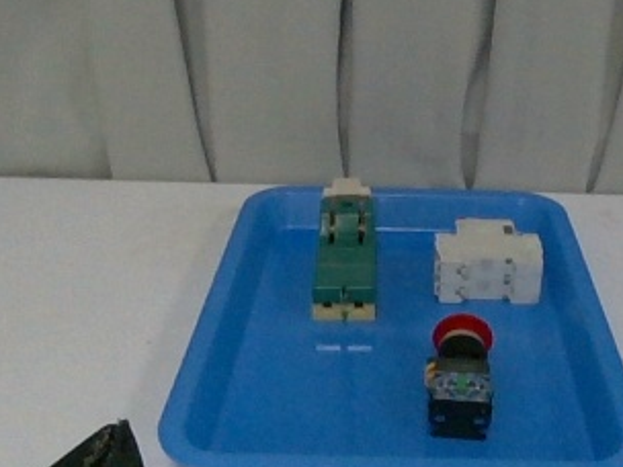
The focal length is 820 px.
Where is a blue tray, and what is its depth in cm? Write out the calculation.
Pixel: (283, 392)
Opposite edges: (195, 331), (611, 340)
Apparent size = √((611 - 195)² + (340 - 331)²) = 416 px
Actual size ≈ 25.7 cm
Distance = focal length · actual size / apparent size = 820 · 25.7 / 416 = 50.7 cm
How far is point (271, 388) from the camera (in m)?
0.51
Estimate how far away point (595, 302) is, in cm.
54.6
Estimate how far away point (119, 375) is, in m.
0.52
